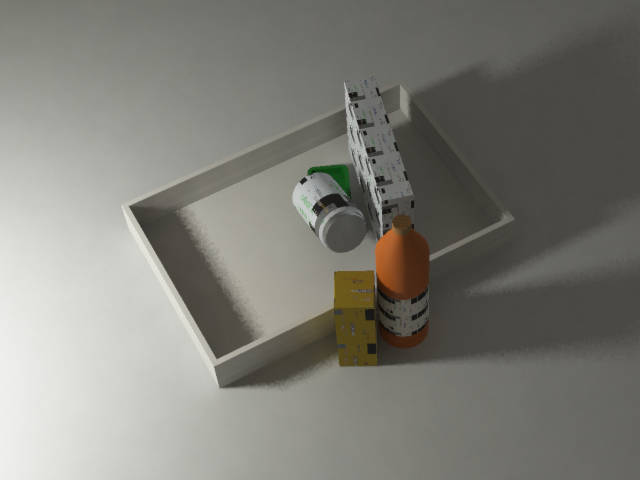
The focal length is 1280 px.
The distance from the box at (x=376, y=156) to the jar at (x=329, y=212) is 0.13 m.
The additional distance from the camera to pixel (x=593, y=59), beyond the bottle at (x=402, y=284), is 0.53 m.
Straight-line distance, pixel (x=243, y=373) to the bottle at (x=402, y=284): 0.34 m.
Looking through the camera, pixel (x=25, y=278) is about 2.38 m away.
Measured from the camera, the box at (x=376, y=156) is 2.24 m away.
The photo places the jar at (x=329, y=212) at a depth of 2.25 m.
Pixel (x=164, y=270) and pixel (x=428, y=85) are 0.69 m apart.
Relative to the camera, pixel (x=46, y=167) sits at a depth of 2.54 m.
